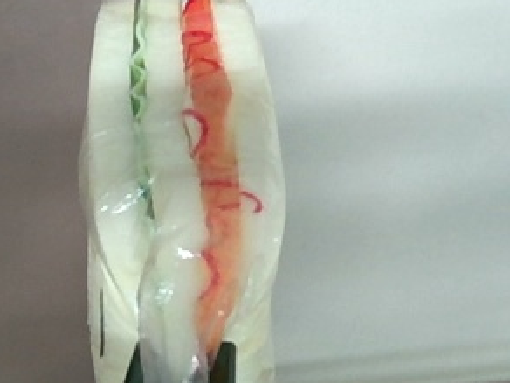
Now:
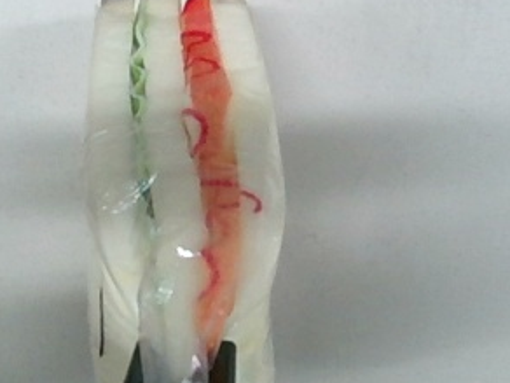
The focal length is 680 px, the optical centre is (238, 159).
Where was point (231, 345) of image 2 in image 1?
on the gripper
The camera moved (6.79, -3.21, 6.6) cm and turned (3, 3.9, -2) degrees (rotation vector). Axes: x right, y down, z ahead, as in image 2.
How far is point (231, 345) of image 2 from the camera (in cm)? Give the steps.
In image 1: it moves with the camera, so can't triangulate
Depth ≈ 15.3 cm
